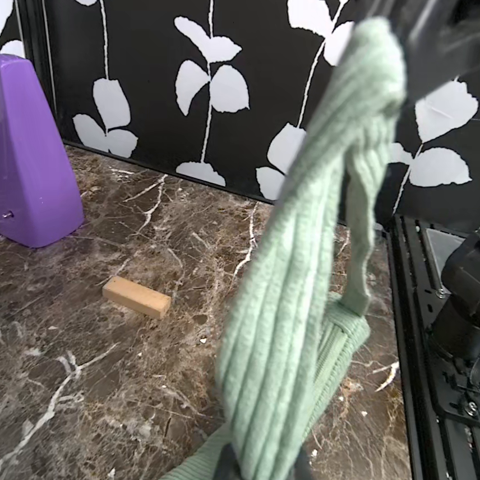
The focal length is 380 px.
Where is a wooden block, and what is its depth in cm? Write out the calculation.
Pixel: (127, 293)
Endpoints: (105, 284), (167, 309)
Size in the image = √((167 - 105)² + (309 - 284)²) = 67 px
Physical size ≈ 7.9 cm
Depth = focal length × physical size / size in the image = 380 × 7.9 / 67 = 44.8 cm
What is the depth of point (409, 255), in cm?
63.3
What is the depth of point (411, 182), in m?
0.704
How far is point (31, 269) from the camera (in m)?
0.455
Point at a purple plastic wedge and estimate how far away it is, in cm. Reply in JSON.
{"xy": [26, 195], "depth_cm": 44.7}
